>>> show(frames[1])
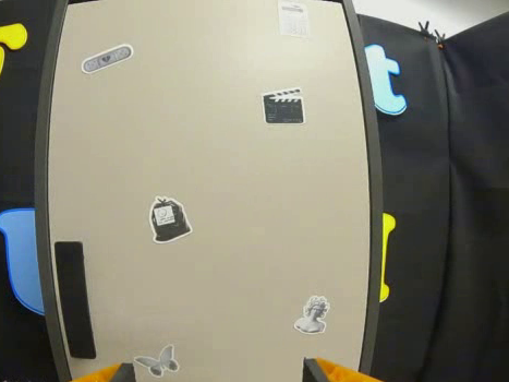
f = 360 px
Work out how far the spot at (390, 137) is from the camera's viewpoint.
The camera is 95.9 cm from the spot at (390, 137).
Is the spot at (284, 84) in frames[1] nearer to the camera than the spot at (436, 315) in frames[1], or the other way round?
the spot at (284, 84) in frames[1]
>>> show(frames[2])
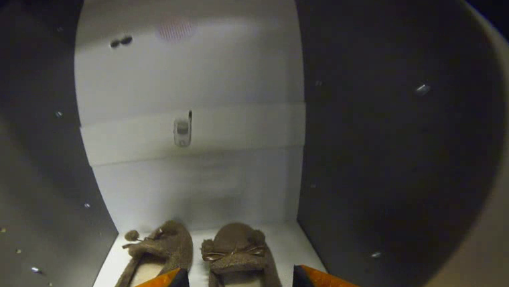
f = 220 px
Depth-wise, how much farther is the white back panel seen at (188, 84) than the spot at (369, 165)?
My estimate is 9.6 cm.
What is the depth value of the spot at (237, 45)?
I'd estimate 28.6 cm.
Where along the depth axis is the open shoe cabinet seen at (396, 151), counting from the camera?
Around 15.7 cm.
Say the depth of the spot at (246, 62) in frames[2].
About 29.5 cm.
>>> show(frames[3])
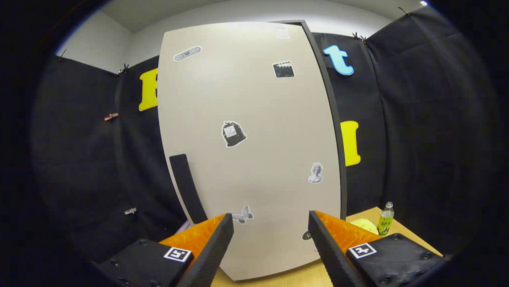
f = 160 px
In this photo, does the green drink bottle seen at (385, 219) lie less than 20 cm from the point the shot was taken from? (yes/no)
No
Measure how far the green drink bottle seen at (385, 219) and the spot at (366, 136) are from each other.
I'd say 61.2 cm.
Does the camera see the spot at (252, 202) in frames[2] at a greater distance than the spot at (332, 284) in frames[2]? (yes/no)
Yes
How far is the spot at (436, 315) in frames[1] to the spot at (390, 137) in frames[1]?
roughly 65.8 cm
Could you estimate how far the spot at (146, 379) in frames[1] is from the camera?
Looks like 34.6 cm.
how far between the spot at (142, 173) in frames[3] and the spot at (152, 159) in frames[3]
It's about 12.0 cm.
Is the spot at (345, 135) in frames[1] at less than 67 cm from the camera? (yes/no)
Yes
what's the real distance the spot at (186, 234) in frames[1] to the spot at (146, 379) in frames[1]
It's about 20.5 cm.
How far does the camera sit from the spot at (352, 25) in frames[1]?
About 41.7 cm.
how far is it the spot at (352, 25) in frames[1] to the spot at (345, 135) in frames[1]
I get 18.1 cm.
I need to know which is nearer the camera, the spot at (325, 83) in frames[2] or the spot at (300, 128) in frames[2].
The nearer one is the spot at (325, 83) in frames[2].
